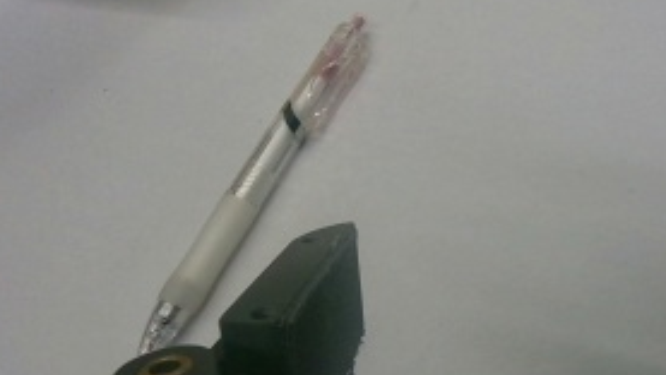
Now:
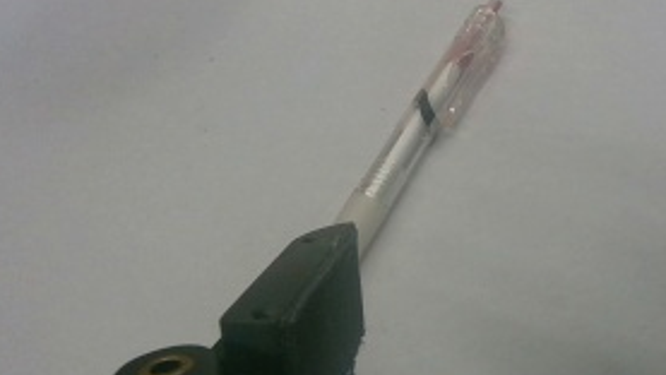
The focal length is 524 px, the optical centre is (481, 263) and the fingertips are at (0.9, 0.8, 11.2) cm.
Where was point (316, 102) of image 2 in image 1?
[197, 119]
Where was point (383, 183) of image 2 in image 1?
[252, 185]
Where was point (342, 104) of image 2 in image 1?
[221, 120]
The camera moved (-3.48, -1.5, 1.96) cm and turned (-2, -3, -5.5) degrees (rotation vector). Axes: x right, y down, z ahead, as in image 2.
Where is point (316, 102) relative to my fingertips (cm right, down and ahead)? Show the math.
Same point in image 1: (197, 119)
Lens distortion: small
With the camera's turn undone = (197, 119) rotated by (2, 3, 5.5) degrees = (244, 78)
Shift in x = 244 - 316 = -72 px
Pixels from centre = 244 - 481 = -237 px
Depth = (focal length · move right - pixels from centre · move ahead) / shift = (524 · (-3.48) - (-237) · 1.96) / (-72) = (-1823.52 - (-464.52)) / (-72) = -1359 / (-72) = 18.9 cm
Right of the camera = (x - centre x) · depth / focal length = (316 - 481) · 18.9 / 524 = -6.0 cm
Down from the camera = (y - centre y) · depth / focal length = (102 - 263) · 18.9 / 524 = -5.8 cm
From the fingertips = (right, down, depth) - fingertips = (-6.0, -5.8, 18.9) - (0.9, 0.8, 11.2) = (-6.9, -6.6, 7.7) cm
Would closing now pinch that exact spot? no
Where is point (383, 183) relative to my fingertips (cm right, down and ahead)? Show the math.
Same point in image 1: (252, 185)
Lens distortion: small
With the camera's turn undone = (252, 185) rotated by (2, 3, 5.5) degrees = (292, 148)
Shift in x = 292 - 383 = -91 px
Pixels from centre = 292 - 481 = -189 px
Depth = (focal length · move right - pixels from centre · move ahead) / shift = (524 · (-3.48) - (-189) · 1.96) / (-91) = (-1823.52 - (-370.44)) / (-91) = -1453.08 / (-91) = 16.0 cm
Right of the camera = (x - centre x) · depth / focal length = (383 - 481) · 16.0 / 524 = -3.0 cm
Down from the camera = (y - centre y) · depth / focal length = (183 - 263) · 16.0 / 524 = -2.4 cm
From the fingertips = (right, down, depth) - fingertips = (-3.0, -2.4, 16.0) - (0.9, 0.8, 11.2) = (-3.9, -3.2, 4.8) cm
Would closing now pinch that exact spot? no
